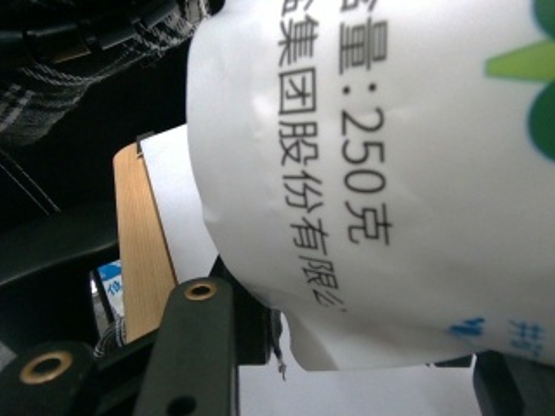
Give the pixel coordinates of the bag. Not visible? Then just say "n/a".
column 458, row 174
